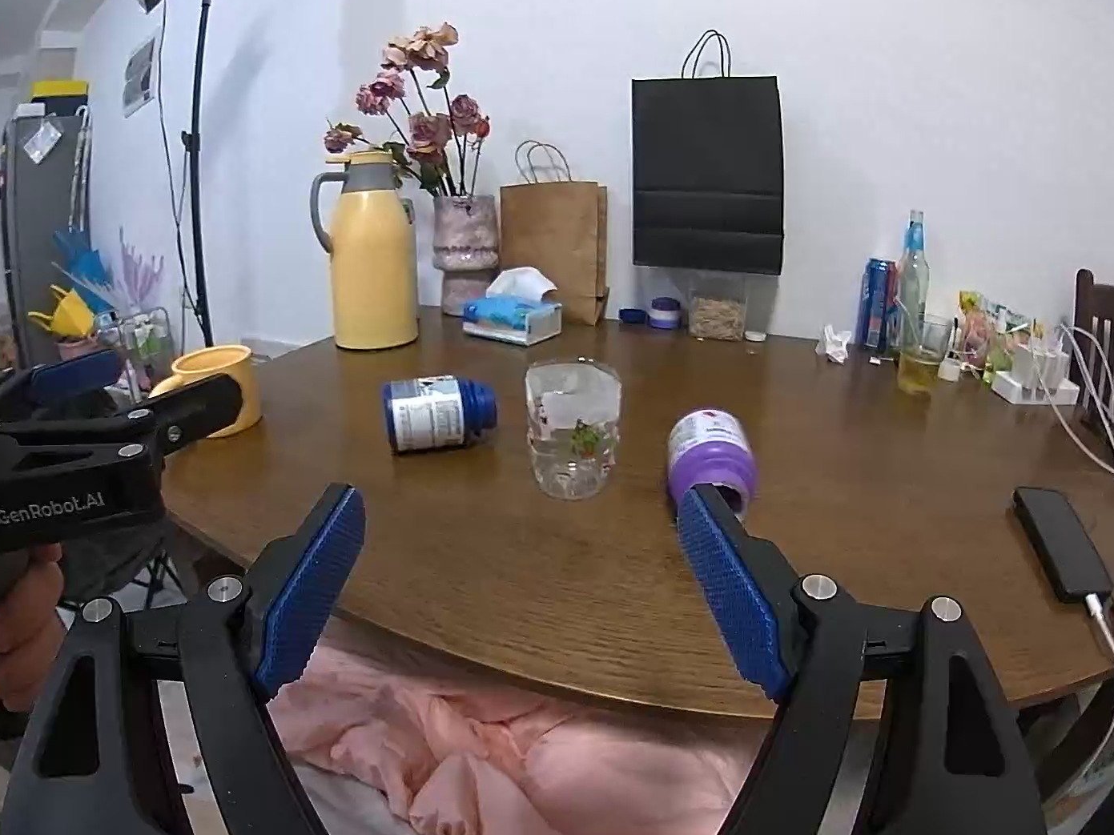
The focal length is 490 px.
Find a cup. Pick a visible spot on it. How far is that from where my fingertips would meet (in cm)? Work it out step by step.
Where the fingertips would meet: at (525, 490), depth ≈ 12.9 cm
Cup: at (576, 398), depth ≈ 32.8 cm
Forward = object depth - fingertip depth = 32.8 - 12.9 = 19.9 cm
Right of the fingertips ≈ 3.5 cm
Down from the fingertips ≈ -0.8 cm
Total distance = sqrt(forward^2 + right^2 + down^2) = sqrt(19.9^2 + 3.5^2 + (-0.8)^2) = 20.2 cm
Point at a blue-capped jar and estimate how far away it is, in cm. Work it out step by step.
Position in the image: (433, 412)
Edges: (384, 418), (495, 405)
Apparent span = sqrt((495 - 384)^2 + (418 - 405)^2) = 112 px
Actual span ≈ 9.4 cm
Distance from the camera = focal length * actual span / apparent span = 490 * 9.4 / 112 = 41.1 cm
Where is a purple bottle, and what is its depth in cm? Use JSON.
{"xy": [709, 448], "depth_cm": 30.5}
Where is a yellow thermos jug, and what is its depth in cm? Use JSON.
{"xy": [367, 242], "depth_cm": 69.4}
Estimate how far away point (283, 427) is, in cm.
46.8
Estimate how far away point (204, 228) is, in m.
1.399
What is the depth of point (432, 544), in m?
0.305
